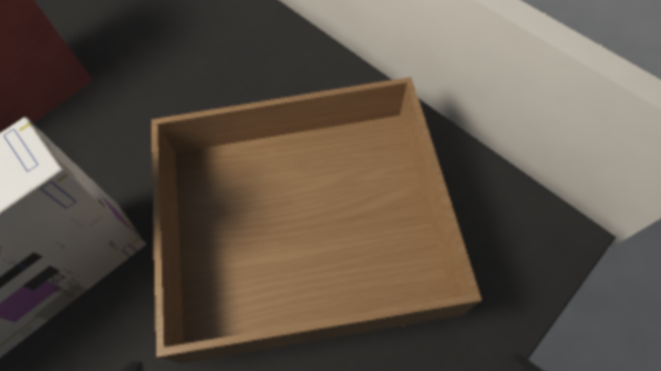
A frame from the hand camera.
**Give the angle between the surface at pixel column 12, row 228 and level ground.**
90°

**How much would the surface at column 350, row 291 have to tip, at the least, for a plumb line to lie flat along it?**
90°

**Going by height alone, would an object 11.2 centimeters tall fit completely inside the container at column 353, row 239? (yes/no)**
no

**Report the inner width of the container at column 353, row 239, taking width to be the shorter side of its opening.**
16.9 centimeters

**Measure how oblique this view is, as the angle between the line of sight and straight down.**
23°

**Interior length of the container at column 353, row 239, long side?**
20.2 centimeters

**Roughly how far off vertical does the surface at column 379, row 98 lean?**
0°

